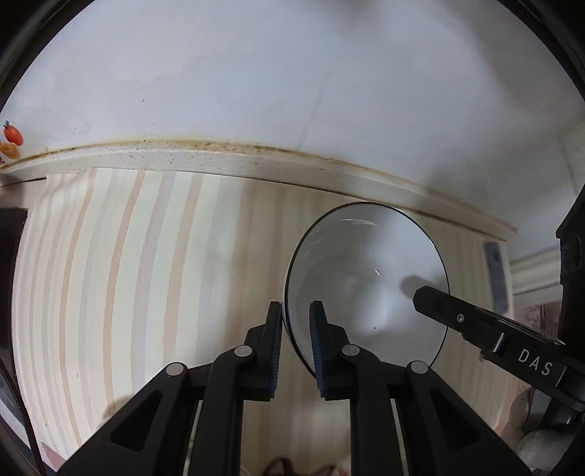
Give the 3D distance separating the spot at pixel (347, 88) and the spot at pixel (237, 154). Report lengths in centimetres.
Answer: 13.9 centimetres
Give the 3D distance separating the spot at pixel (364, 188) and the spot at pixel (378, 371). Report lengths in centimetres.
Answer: 26.6 centimetres
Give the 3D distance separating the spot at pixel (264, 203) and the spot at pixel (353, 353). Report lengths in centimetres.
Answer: 21.9 centimetres
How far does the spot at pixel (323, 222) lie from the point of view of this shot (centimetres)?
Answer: 12.6 centimetres
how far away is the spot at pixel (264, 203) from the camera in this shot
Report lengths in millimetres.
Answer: 263 millimetres
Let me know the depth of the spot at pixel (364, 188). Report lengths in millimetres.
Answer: 287 millimetres
